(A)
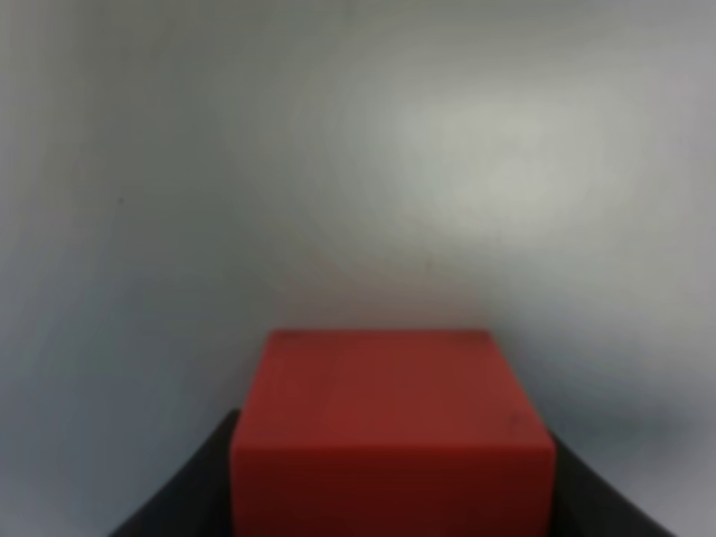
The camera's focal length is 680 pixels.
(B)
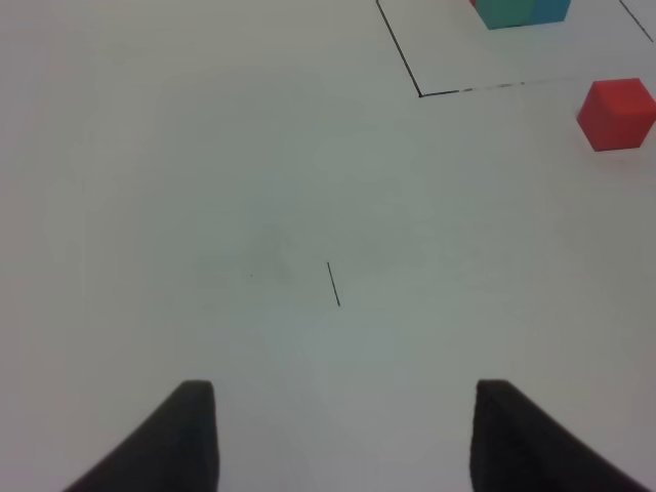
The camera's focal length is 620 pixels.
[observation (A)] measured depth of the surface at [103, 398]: 137 mm.
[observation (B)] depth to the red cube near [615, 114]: 476 mm.
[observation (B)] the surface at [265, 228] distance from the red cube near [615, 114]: 277 mm.
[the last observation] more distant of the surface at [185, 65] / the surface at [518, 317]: The surface at [185, 65].
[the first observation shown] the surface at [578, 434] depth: 139 mm.
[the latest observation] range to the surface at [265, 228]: 447 mm.
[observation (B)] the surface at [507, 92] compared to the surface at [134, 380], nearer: The surface at [134, 380].
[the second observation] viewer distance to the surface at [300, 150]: 494 mm.
